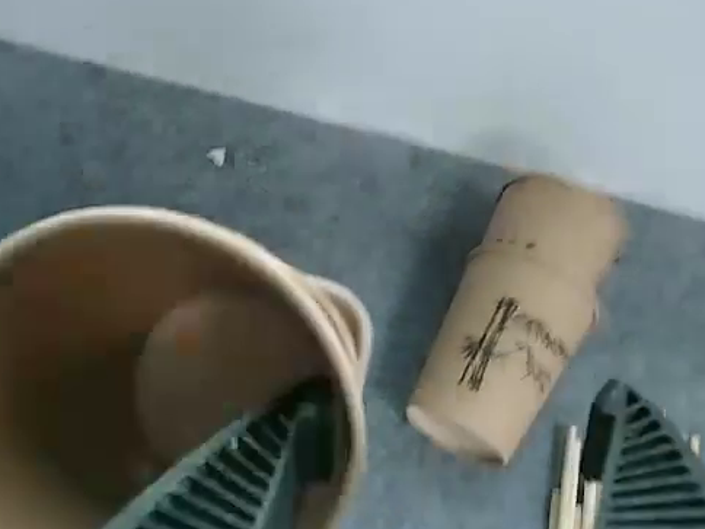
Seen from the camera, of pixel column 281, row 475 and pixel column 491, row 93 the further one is pixel column 491, row 93.
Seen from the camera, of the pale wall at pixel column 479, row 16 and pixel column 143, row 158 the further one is pixel column 143, row 158.
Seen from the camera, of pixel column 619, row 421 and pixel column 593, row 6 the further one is pixel column 593, row 6.
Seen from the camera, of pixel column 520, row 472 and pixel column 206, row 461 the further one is pixel column 520, row 472.
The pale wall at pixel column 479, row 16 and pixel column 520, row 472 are 23.3 centimeters apart.
